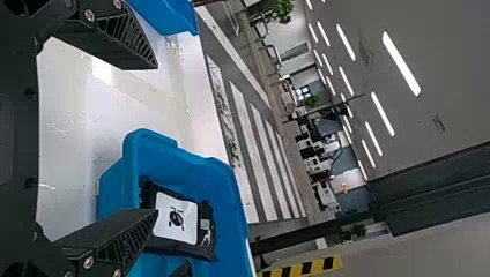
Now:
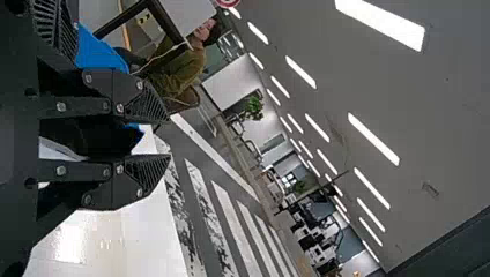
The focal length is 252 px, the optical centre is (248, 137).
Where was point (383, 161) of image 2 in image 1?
[404, 89]
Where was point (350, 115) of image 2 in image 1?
[385, 35]
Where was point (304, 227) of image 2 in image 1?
[308, 139]
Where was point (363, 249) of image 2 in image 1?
[356, 167]
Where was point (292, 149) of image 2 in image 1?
[314, 62]
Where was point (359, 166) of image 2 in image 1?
[377, 91]
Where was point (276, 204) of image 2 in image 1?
[286, 114]
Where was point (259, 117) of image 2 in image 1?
[286, 20]
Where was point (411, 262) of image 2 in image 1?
[393, 176]
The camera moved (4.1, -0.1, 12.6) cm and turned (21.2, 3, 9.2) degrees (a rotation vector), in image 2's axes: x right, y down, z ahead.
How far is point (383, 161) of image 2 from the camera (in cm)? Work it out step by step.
Same point in image 1: (404, 89)
Lens distortion: small
Without the rotation = (404, 89) rotated by (-21.2, -3, -9.2) degrees = (382, 161)
Disparity in x = 382 - 383 = -1 px, too small to triangulate
Depth ≈ 461.5 cm
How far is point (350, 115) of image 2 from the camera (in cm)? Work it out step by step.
Same point in image 1: (385, 35)
Lens distortion: small
Without the rotation = (385, 35) rotated by (-21.2, -3, -9.2) degrees = (349, 117)
Disparity in y = 117 - 115 = 2 px, too small to triangulate
Depth ≈ 465.5 cm
